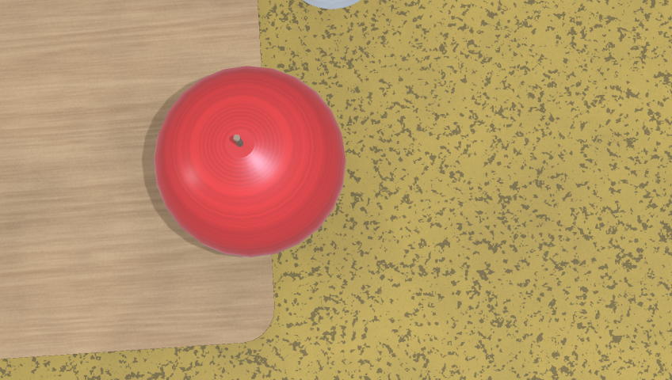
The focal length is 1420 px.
- the point at [208, 233] distance to camera: 0.539 metres
- spatial distance the point at [422, 318] to the point at [314, 147]: 0.094 metres
- the point at [314, 147] camera range: 0.533 metres
- estimated depth of the point at [551, 140]: 0.590 metres
- camera depth of the point at [249, 233]: 0.534 metres
- range to the point at [169, 112]: 0.548 metres
- sensor-to-point at [422, 318] distance: 0.581 metres
